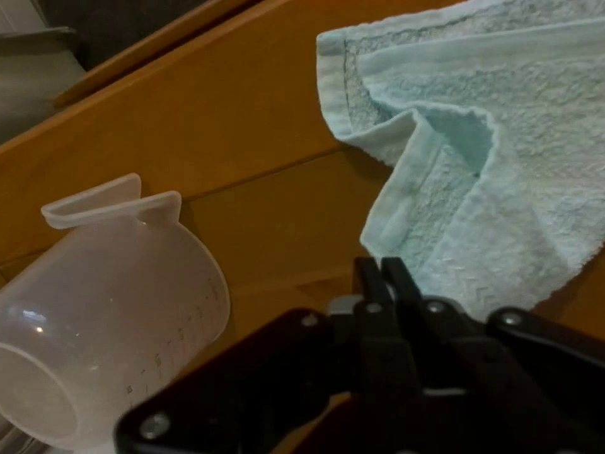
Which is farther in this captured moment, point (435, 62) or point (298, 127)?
point (298, 127)

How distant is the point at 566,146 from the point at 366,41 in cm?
10.8

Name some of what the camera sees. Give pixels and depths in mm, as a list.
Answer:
- towel (559,126): 216 mm
- measuring jug (112,303): 275 mm

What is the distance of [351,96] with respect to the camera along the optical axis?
24.2cm

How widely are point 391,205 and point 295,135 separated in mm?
86

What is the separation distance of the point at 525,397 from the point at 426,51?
180 millimetres

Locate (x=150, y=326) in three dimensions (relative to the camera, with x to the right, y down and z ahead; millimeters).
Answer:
(-94, 61, 285)

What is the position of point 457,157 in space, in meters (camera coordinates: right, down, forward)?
(0.073, -0.033, 0.219)

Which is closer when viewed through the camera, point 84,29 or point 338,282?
point 338,282

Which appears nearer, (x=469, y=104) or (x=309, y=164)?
(x=469, y=104)

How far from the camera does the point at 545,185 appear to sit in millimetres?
227

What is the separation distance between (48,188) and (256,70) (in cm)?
20.9

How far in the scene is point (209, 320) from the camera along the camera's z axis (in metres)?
0.326

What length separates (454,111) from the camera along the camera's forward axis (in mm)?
216

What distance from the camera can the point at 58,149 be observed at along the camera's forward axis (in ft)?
1.111

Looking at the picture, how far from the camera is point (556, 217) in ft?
0.740

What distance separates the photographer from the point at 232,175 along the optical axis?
0.296m

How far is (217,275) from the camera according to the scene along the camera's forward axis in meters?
0.333
